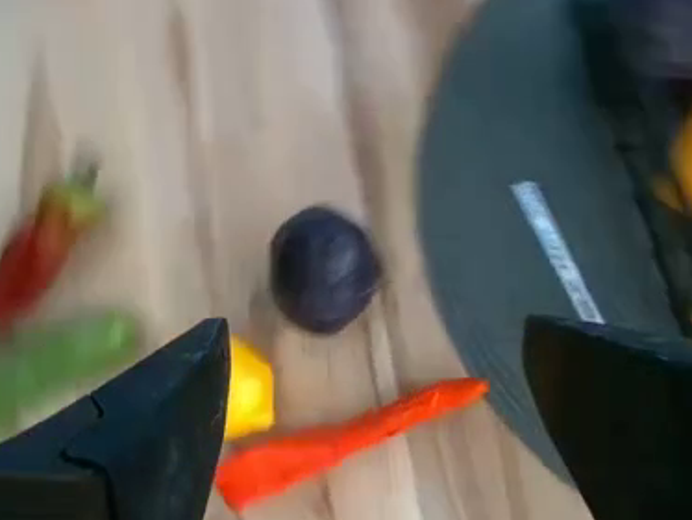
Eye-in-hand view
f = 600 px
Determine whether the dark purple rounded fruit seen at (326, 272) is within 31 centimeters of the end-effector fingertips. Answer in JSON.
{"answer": true}
